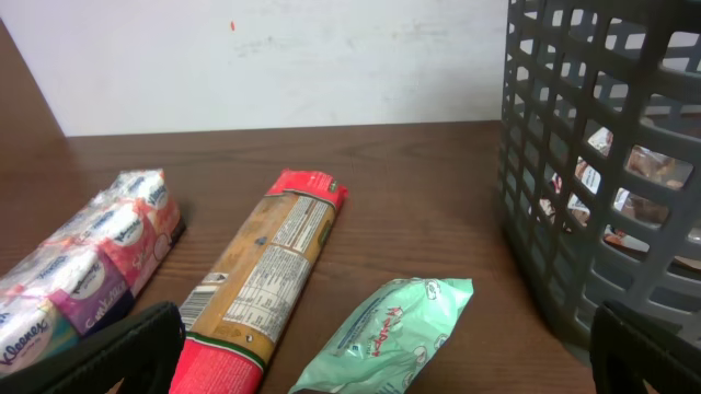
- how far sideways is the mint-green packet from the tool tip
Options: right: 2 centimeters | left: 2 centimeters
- right: 2 centimeters
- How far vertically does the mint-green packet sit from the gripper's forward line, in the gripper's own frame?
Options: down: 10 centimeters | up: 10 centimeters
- down: 10 centimeters
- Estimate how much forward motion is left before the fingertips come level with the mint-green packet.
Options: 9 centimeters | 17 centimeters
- 9 centimeters
